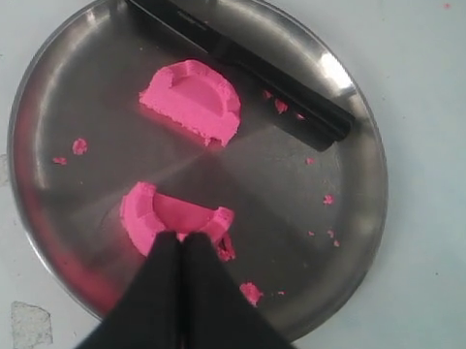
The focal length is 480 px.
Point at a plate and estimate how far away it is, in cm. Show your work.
Pixel: (305, 248)
Opposite edges: (8, 133), (386, 177)
Size in the image = sqrt((386 - 8)**2 + (177 - 133)**2) = 381 px
Actual size ~ 27.1 cm
Distance = focal length * actual size / size in the image = 480 * 27.1 / 381 = 34.1 cm
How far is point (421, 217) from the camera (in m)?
0.372
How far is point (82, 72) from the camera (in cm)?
33.1
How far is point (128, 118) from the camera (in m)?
0.330
